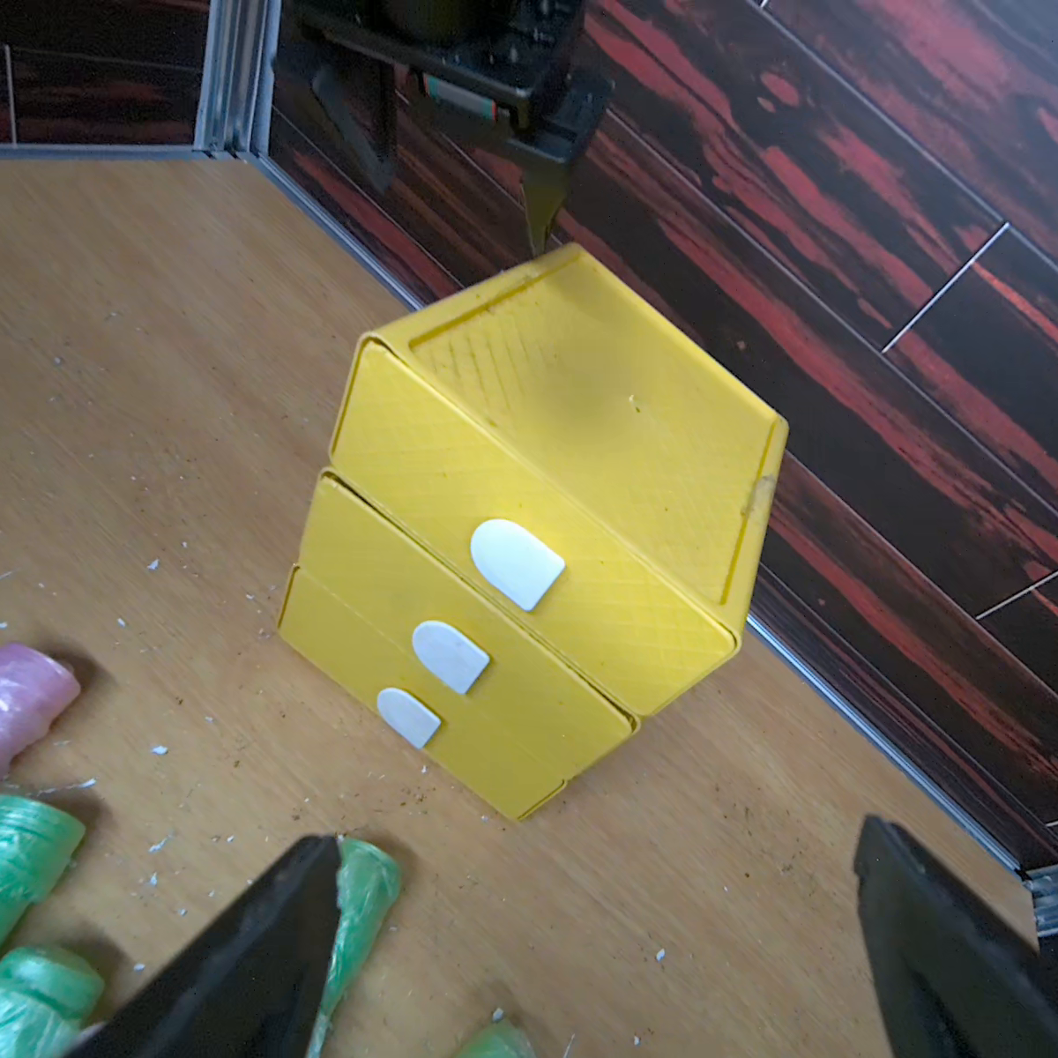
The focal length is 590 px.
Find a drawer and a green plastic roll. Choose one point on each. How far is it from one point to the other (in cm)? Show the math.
Drawer: pixel (419, 457), depth ~ 25.1 cm
Green plastic roll: pixel (19, 1016), depth ~ 21.3 cm
Offset across the image ~ 23.3 cm
Depth offset = 25.1 - 21.3 = 3.8 cm
Distance = sqrt(offset across the image**2 + depth offset**2) = sqrt(23.3**2 + 3.8**2) = 23.6 cm
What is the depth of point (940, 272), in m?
0.444
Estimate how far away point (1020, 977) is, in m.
0.064
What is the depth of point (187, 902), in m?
0.278
